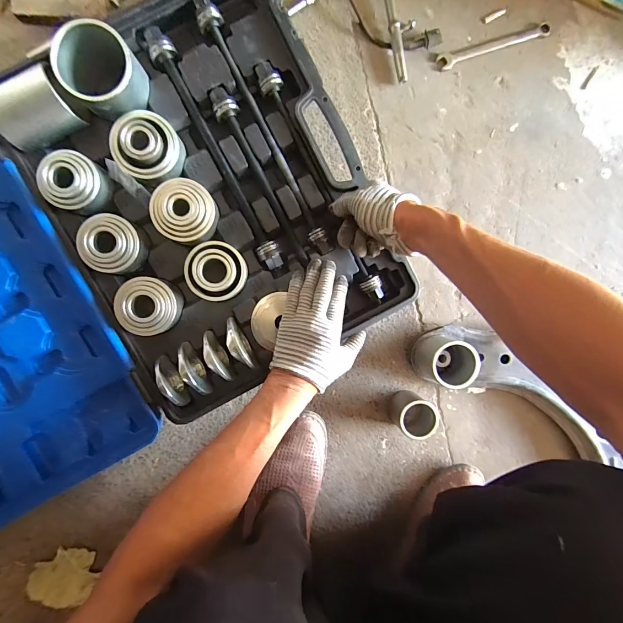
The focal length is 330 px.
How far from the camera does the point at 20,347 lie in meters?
0.451

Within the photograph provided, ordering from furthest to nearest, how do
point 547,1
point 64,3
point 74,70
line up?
point 547,1
point 64,3
point 74,70

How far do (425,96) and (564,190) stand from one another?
0.891ft

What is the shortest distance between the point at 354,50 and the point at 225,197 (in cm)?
29.6

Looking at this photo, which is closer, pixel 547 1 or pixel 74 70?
pixel 74 70

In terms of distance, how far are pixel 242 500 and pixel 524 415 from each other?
1.545 feet

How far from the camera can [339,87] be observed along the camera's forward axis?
0.496 metres

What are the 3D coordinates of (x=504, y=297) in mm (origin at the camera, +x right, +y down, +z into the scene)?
(156, -11, 268)

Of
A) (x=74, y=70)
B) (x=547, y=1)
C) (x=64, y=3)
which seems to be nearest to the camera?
(x=74, y=70)

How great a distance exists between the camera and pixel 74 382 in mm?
458

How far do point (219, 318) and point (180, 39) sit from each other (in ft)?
1.227

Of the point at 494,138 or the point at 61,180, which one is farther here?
the point at 494,138

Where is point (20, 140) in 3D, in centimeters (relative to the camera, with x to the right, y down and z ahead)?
(-35.8, -21.0, 40.8)

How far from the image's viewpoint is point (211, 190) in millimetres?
452

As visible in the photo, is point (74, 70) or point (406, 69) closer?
point (74, 70)

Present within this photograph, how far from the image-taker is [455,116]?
1.701ft

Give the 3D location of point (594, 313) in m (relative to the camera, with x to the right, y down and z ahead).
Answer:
(0.191, 0.001, 0.224)

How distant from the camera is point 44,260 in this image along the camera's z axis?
0.456m

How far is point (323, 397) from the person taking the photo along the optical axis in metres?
0.516

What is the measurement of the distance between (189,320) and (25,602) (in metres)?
0.475

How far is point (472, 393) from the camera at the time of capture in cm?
53.6

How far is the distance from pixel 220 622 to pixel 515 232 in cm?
59.9

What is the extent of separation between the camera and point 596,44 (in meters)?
0.527
